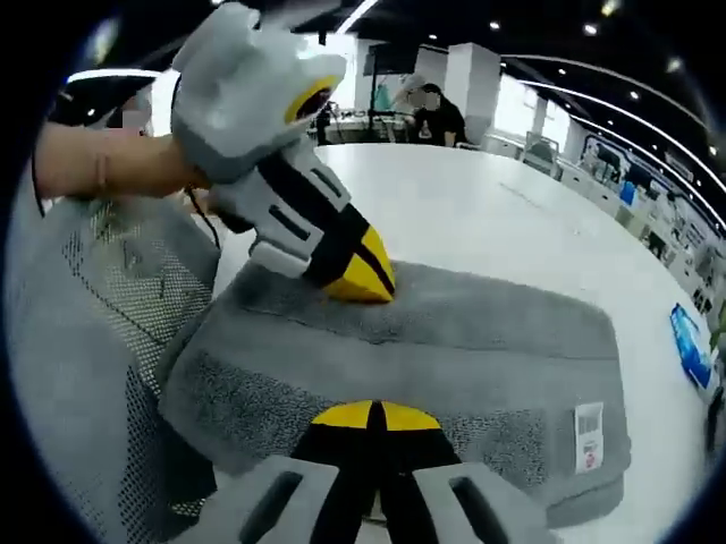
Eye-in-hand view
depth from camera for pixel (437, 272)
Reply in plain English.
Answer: From where the picture was taken, pixel (437, 272) is about 7.7 in away.
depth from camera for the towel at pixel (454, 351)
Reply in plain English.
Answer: From where the picture was taken, the towel at pixel (454, 351) is about 5.6 in away.
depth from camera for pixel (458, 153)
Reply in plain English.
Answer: From where the picture was taken, pixel (458, 153) is about 29.9 in away.
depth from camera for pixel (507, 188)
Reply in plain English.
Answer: From where the picture was taken, pixel (507, 188) is about 18.7 in away.
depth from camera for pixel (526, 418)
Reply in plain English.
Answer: From where the picture was taken, pixel (526, 418) is about 4.3 in away.
